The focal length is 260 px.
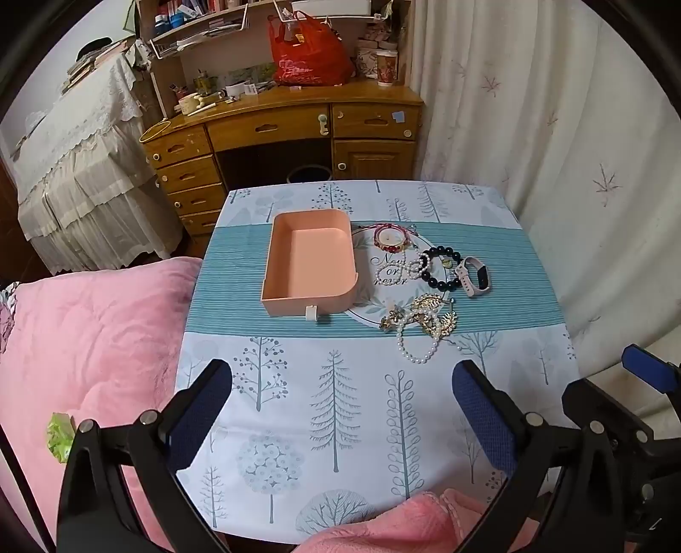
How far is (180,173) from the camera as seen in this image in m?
0.954

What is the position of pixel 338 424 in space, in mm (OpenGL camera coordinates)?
(-1, -171, -297)

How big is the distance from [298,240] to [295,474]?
1.219 feet

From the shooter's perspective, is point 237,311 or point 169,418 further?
point 237,311

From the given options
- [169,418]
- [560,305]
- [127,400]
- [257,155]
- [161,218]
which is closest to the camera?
[169,418]

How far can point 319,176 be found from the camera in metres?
1.315

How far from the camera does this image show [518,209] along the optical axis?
0.507 metres

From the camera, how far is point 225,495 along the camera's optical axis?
0.783 feet

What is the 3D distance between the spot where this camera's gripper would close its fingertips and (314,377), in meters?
0.220

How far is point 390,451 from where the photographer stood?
27.6 cm

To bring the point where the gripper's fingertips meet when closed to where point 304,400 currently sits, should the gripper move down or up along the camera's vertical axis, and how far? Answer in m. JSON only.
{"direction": "down", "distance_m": 0.109}

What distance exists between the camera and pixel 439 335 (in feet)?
1.131

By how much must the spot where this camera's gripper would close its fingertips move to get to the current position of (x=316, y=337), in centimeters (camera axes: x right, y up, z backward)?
(-3.2, -3.4, -23.2)

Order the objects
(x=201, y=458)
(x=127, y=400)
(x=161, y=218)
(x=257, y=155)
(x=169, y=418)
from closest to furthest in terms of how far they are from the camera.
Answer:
(x=169, y=418) < (x=201, y=458) < (x=127, y=400) < (x=161, y=218) < (x=257, y=155)

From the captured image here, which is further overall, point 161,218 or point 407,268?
point 161,218

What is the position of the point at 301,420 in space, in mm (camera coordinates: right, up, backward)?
(-47, -168, -300)

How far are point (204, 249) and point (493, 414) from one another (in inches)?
58.82

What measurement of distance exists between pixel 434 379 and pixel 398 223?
0.294 m

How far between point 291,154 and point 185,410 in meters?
1.472

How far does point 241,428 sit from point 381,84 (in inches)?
49.01

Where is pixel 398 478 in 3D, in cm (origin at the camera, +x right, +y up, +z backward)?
(7.3, -23.4, -25.5)

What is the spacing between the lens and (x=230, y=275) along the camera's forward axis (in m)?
0.425

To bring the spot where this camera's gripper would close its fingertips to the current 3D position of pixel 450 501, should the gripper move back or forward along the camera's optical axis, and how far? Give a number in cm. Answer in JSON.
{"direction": "forward", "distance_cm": 4.5}

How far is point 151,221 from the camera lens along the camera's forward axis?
1.053 metres

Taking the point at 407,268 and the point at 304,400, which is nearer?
the point at 304,400

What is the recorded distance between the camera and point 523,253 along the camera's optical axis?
438 mm

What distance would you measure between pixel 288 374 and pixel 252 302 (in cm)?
12.9
